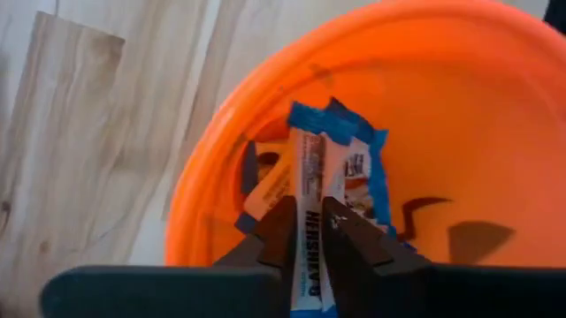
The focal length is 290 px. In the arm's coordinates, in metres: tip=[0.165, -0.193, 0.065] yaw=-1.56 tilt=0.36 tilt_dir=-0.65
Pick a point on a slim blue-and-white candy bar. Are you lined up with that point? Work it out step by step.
Slim blue-and-white candy bar: pixel (309, 177)
Where the gripper would land: (273, 182)
Error right in the picture: about -0.005 m (measured parallel to the ground, though from here the point appears right of the landing spot)
Error up in the picture: about 0.014 m
Picture right, in the arm's axes = (cos(yaw), sin(yaw)) = (cos(-1.56), sin(-1.56)) = (0.011, -1.000)
Picture up, in the arm's axes = (-sin(yaw), cos(yaw)) = (1.000, 0.011)
Move = error right * picture right + error up * picture up = -0.005 * (0.011, -1.000) + 0.014 * (1.000, 0.011) = (0.014, 0.005) m
Target = tip + move = (0.165, -0.193) + (0.014, 0.005) = (0.179, -0.188) m
Length of the move = sqrt(0.014^2 + 0.005^2) = 0.015 m
Lined up (within 0.02 m)? 0.015 < 0.02, so yes
